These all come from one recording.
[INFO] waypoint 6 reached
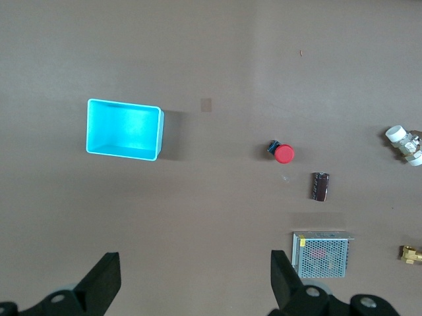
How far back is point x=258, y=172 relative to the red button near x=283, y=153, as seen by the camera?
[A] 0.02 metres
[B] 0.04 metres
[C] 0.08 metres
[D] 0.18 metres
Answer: [C]
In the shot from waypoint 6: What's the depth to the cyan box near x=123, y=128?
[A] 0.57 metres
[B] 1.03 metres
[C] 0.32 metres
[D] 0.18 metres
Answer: [A]
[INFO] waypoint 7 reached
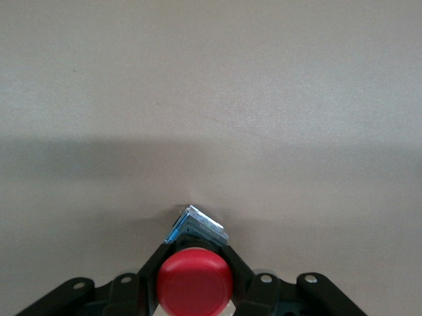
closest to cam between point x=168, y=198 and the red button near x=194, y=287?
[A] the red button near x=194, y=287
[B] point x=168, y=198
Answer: [A]
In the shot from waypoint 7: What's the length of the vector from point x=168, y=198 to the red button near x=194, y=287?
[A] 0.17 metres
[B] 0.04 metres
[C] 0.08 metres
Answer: [C]
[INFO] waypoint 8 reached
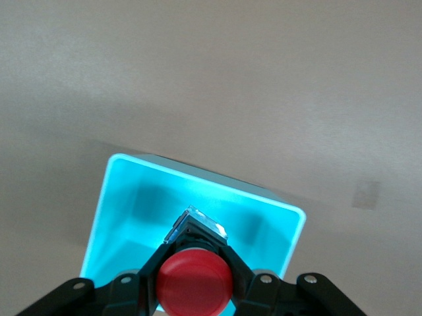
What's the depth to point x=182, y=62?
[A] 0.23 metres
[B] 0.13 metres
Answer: [A]
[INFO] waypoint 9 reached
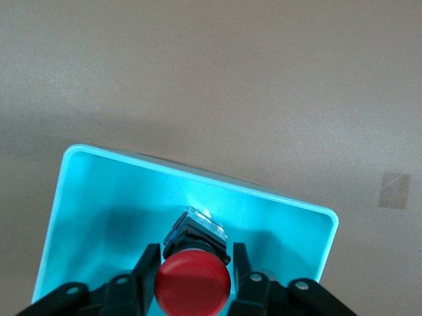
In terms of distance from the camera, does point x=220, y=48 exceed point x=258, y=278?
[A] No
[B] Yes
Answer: [B]
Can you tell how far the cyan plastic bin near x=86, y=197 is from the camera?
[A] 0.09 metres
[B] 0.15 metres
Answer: [B]
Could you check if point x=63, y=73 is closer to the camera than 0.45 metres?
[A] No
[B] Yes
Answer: [B]
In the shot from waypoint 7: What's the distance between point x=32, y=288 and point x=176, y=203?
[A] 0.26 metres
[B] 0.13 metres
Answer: [B]
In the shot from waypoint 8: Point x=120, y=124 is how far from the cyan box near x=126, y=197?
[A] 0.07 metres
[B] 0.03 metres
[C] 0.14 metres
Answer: [A]
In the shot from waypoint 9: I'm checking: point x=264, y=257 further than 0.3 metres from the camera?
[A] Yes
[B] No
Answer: [B]
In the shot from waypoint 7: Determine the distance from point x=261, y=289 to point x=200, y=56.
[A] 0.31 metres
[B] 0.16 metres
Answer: [B]
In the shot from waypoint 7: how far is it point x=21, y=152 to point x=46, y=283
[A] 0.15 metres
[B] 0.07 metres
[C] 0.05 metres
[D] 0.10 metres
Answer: [D]
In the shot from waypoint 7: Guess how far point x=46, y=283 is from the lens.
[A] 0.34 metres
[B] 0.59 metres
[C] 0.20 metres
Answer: [C]
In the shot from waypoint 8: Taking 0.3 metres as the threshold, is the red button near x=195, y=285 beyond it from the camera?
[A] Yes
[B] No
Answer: [B]
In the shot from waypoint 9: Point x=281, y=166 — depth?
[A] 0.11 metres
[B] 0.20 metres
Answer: [B]
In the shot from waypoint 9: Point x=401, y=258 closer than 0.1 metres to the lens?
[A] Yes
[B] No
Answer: [B]
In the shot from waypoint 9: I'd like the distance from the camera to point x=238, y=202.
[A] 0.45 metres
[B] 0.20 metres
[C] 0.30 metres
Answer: [B]
